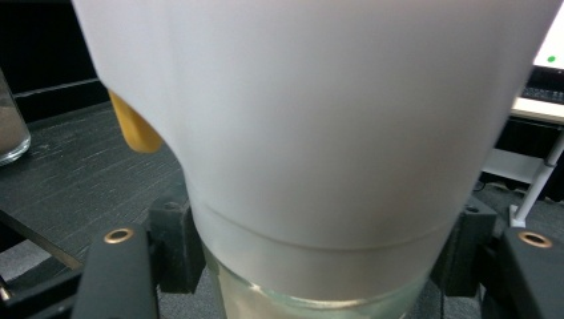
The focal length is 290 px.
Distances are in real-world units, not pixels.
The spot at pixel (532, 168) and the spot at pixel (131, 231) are 6.0 ft apart.
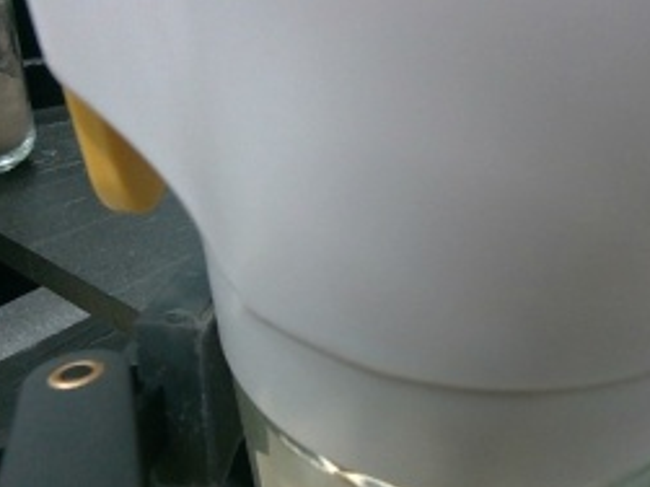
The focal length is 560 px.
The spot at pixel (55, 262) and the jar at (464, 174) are 0.7 ft apart.
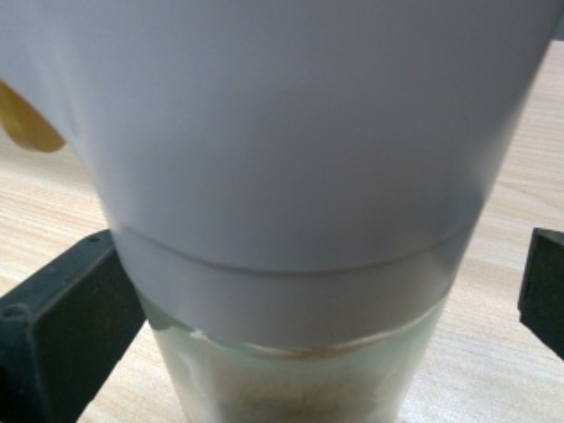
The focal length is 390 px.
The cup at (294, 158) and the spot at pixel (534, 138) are 1.1 ft apart.
